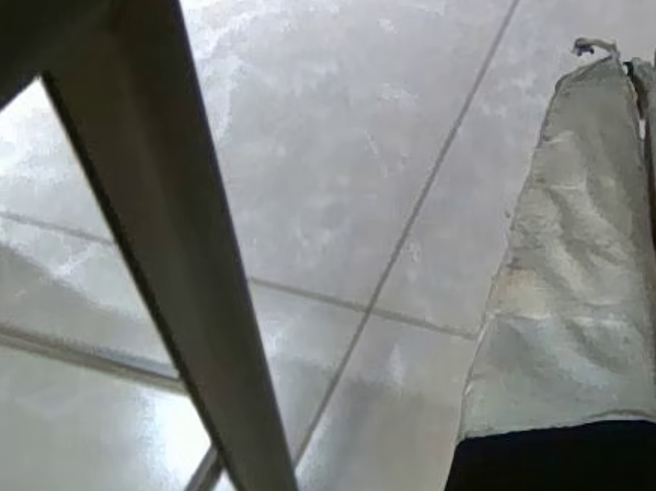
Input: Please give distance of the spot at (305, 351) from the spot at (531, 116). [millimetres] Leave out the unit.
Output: 376
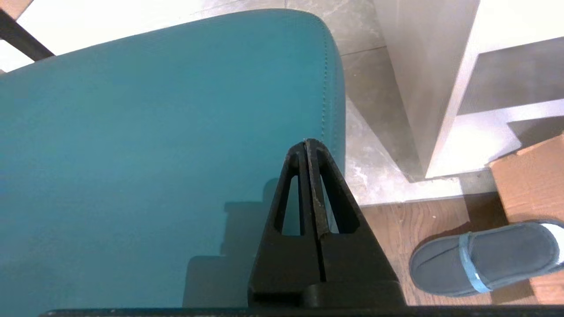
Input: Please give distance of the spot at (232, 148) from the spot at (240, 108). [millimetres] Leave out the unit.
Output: 29
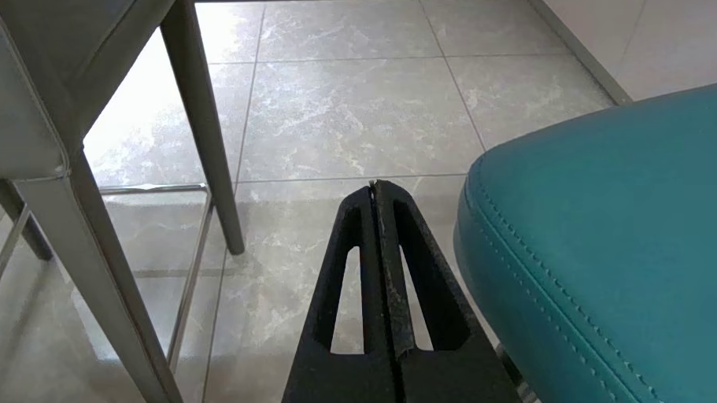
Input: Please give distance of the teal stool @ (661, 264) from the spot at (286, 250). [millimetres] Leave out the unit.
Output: 843
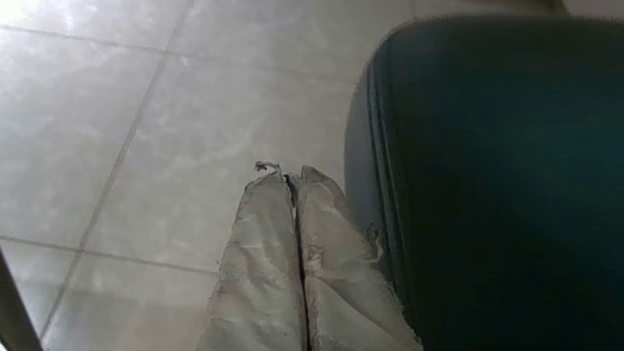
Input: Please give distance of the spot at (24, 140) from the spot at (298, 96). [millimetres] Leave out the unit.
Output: 554
